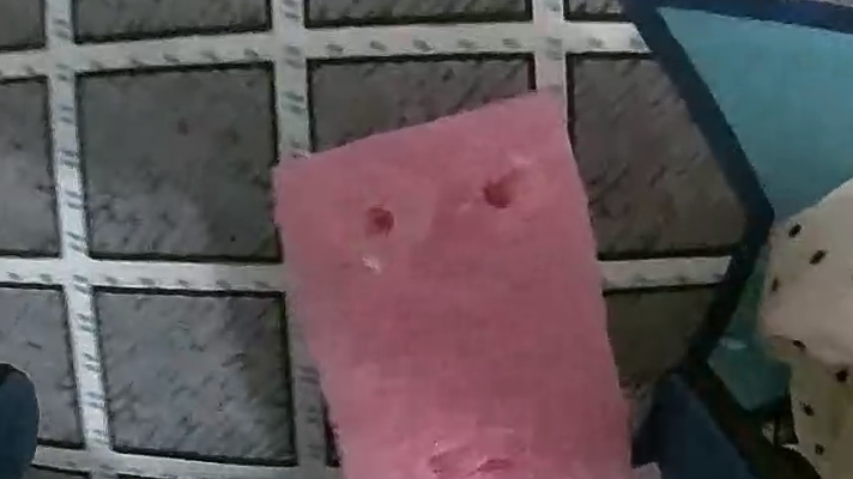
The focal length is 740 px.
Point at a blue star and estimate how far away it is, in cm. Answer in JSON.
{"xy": [803, 92], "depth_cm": 9.6}
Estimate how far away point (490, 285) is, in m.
0.088
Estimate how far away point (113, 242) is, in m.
0.112
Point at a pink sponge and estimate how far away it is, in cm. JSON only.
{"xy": [443, 265], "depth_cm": 8.9}
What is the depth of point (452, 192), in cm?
8.8
